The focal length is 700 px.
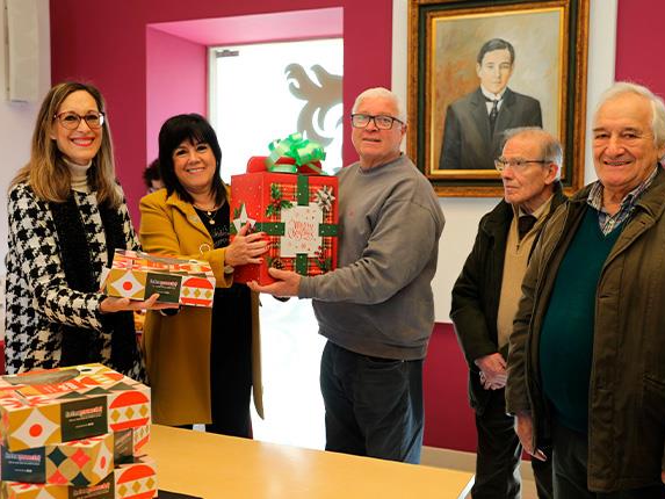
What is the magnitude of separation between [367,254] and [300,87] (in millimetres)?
2505

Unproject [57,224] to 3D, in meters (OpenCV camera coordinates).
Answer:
(-0.78, -0.07, 1.99)

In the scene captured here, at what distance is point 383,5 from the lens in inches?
145

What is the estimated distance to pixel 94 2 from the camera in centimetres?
448

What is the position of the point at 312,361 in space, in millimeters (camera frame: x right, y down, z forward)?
(-128, 729, 4542)

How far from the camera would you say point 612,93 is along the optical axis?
1.77 meters

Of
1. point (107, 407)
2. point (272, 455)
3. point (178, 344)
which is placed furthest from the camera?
point (178, 344)

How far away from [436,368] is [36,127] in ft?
7.89

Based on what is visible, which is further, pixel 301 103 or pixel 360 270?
pixel 301 103

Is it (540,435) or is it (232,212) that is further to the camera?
(232,212)

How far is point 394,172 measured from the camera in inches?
93.5

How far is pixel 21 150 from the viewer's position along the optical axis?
438 cm

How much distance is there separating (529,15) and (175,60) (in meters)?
2.32

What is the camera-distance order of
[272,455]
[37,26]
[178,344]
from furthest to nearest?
[37,26]
[178,344]
[272,455]

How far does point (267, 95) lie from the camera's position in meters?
4.67

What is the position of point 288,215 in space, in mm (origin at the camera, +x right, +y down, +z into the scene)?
(-138, -108, 2194)

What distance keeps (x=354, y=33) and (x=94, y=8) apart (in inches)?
72.0

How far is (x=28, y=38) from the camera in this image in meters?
4.24

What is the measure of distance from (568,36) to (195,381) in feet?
7.76

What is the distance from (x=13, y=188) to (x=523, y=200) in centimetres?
162

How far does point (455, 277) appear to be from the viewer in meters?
3.61

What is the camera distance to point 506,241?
245 cm

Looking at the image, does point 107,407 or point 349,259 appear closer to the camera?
point 107,407
